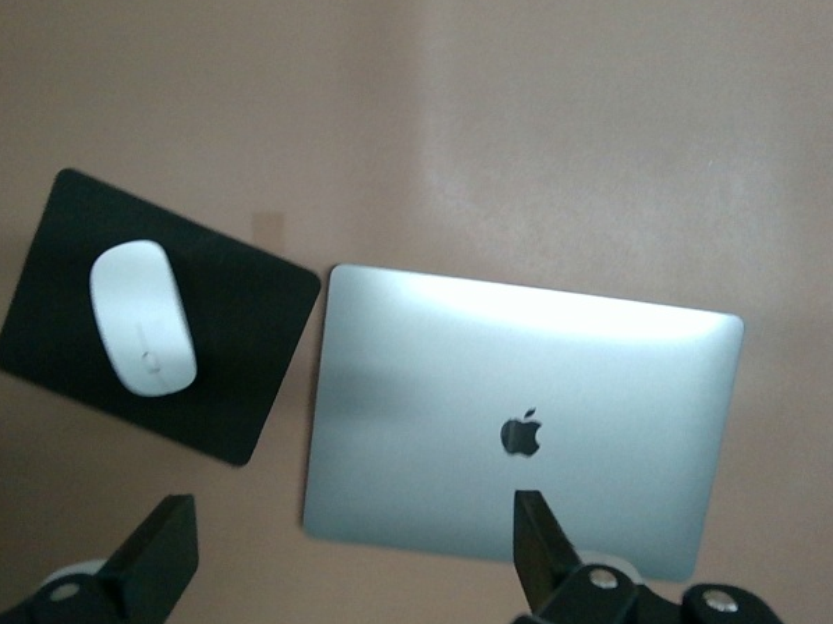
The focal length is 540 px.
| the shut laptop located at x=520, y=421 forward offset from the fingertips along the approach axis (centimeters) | 23.0 |
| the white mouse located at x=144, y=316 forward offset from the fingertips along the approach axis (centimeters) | 21.3 |
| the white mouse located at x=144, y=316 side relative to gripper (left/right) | left |
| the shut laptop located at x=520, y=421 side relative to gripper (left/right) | right |
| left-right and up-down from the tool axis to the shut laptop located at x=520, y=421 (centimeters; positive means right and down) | [10.5, 4.8] |
